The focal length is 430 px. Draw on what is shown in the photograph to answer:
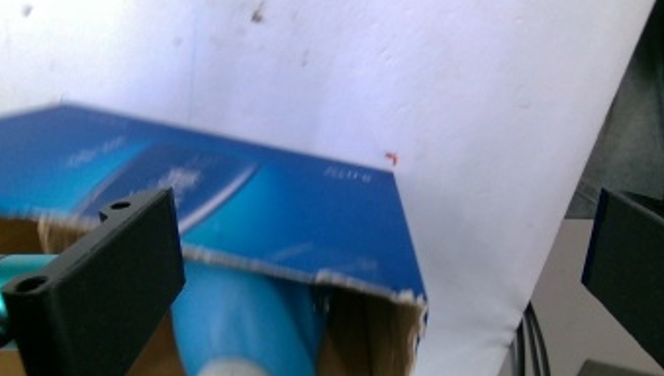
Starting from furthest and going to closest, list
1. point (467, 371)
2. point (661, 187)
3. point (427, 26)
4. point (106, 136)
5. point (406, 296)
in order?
1. point (661, 187)
2. point (467, 371)
3. point (427, 26)
4. point (106, 136)
5. point (406, 296)

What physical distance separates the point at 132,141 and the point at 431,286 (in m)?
0.253

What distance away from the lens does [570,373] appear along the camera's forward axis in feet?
3.972

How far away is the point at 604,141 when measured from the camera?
0.414 m

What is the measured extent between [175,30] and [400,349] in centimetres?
24.8

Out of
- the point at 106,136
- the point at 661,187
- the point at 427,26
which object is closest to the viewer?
the point at 106,136

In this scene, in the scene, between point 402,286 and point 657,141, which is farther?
point 657,141

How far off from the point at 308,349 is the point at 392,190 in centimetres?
12.8

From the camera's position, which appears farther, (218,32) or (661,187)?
(661,187)

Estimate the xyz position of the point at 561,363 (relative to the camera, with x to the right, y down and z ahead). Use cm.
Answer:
(66.6, 51.0, 120.0)

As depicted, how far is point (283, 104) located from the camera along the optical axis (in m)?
0.308

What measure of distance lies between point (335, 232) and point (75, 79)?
230 mm

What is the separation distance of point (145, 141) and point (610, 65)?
1.033 ft

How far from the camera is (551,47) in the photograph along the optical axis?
0.944ft

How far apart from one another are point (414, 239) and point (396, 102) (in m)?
0.111

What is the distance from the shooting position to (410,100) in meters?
0.303

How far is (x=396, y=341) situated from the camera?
20.6 centimetres

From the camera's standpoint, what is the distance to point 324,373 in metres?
0.252

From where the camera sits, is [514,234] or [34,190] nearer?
[34,190]

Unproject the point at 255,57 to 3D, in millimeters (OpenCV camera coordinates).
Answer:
(-53, -90, 297)

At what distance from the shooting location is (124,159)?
23.1cm

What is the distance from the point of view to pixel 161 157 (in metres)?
0.245

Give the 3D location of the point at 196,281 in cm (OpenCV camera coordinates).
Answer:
(-5.9, 4.1, 18.6)
